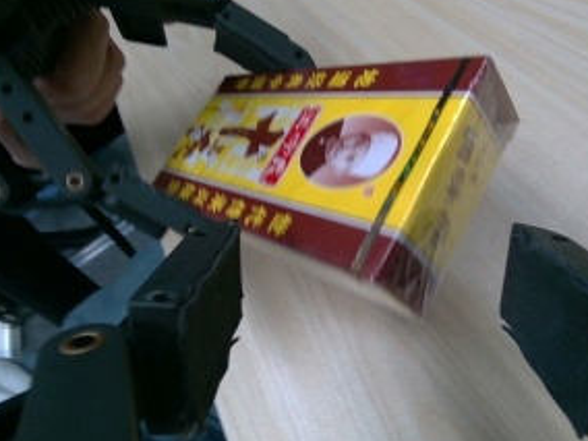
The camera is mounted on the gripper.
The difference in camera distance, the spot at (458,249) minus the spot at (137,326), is 3.8 in.
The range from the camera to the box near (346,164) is 4.4 in.
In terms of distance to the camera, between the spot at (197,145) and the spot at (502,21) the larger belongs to the spot at (502,21).
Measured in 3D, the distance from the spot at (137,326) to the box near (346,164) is 2.5 in.
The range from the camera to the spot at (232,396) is 7.1 in.
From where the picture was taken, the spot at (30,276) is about 18.5 in away.
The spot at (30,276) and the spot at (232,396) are 14.7 in apart.
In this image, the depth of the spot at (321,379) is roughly 6.6 in.
